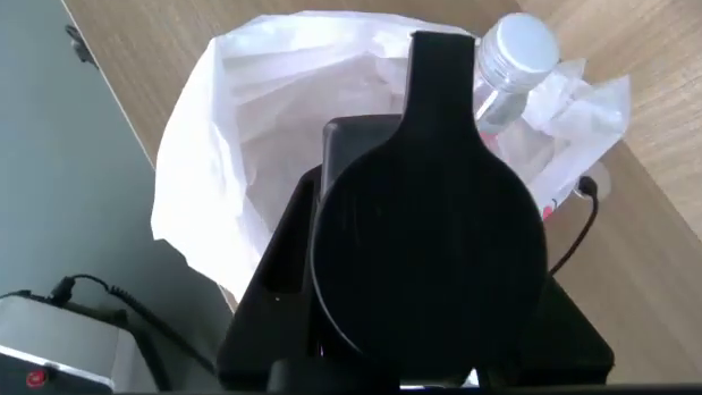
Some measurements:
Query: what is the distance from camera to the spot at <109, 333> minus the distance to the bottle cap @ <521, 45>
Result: about 23.8 inches
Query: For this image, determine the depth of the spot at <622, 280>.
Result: about 15.0 inches
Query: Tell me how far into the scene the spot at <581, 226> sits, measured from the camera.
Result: about 15.4 inches
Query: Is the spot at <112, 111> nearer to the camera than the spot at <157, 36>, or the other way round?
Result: the spot at <157, 36>
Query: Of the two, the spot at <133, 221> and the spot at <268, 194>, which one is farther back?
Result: the spot at <133, 221>
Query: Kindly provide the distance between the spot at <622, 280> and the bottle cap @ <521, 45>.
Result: about 12.9 inches
